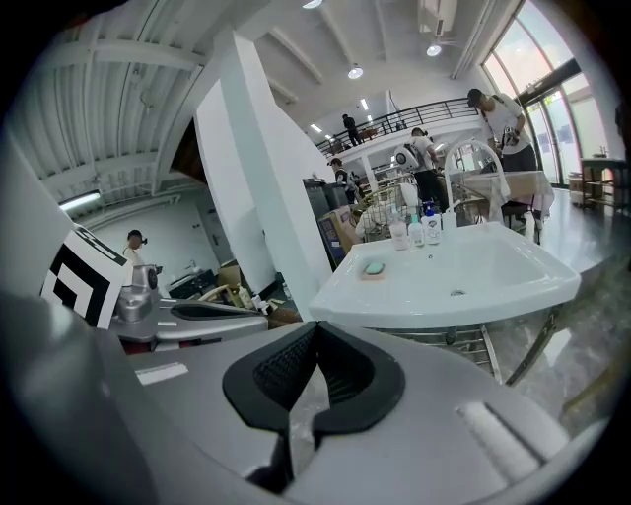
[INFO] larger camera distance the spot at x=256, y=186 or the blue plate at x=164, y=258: Not in view.
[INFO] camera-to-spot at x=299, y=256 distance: 79.6 centimeters.
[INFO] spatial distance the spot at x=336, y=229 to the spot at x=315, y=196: 44.2 centimeters.
